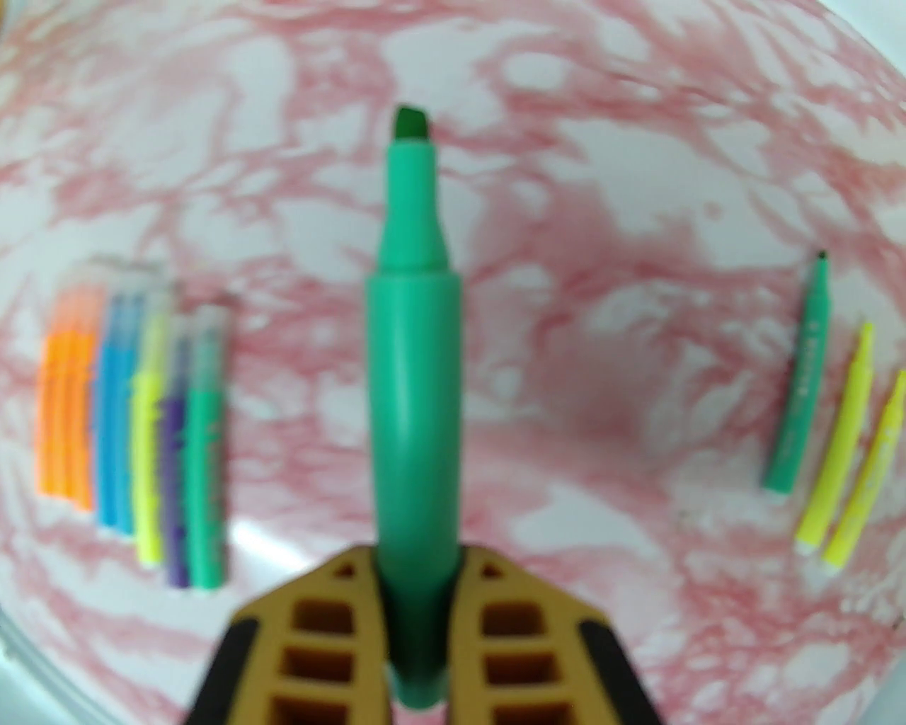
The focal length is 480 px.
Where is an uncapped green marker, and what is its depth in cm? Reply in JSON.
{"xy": [415, 367], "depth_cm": 7.0}
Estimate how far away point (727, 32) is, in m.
0.18
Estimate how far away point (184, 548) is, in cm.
17.6
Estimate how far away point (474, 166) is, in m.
0.19
